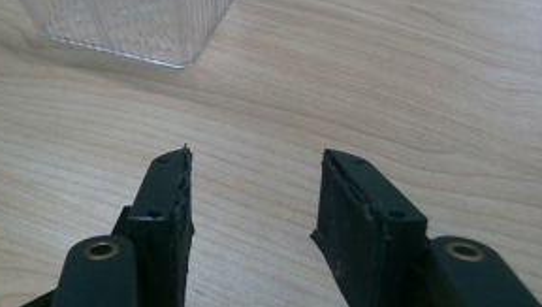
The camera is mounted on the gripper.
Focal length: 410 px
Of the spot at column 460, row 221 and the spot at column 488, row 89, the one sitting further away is the spot at column 488, row 89.
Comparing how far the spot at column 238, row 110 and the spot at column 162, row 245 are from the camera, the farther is the spot at column 238, row 110.
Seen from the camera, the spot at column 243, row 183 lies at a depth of 17 cm.
